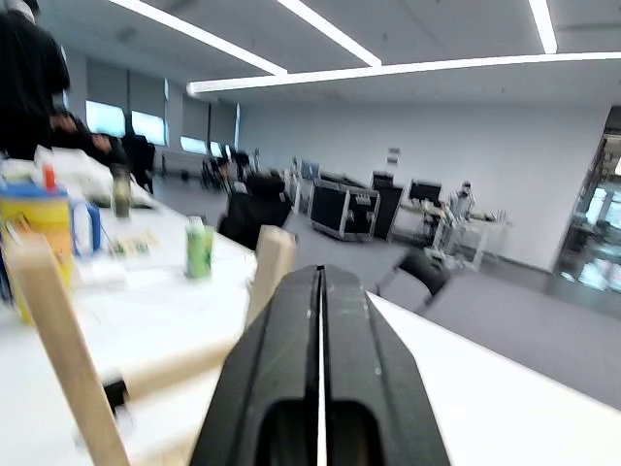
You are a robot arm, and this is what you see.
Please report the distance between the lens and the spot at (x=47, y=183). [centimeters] 45.9
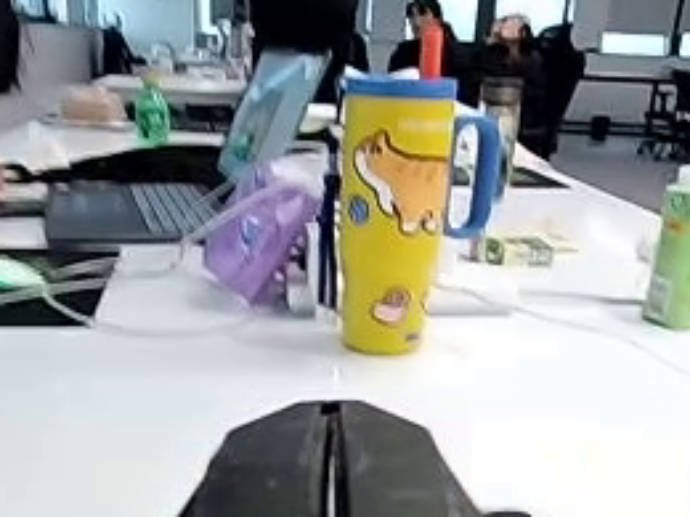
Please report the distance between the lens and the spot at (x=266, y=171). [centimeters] 74.2
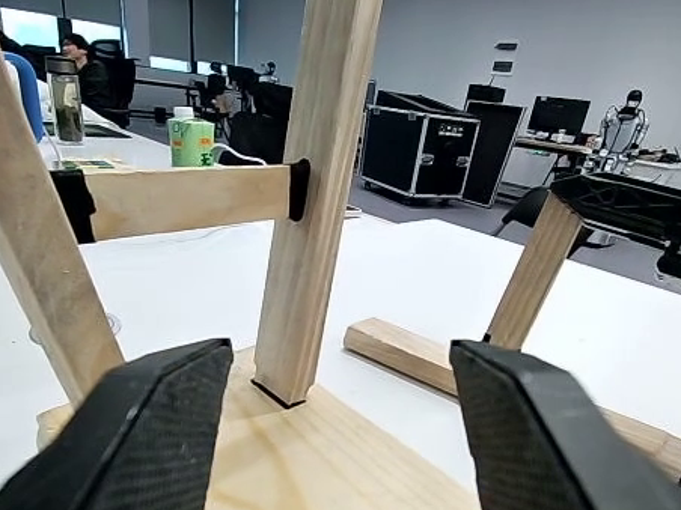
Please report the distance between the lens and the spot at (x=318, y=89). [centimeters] 23.1
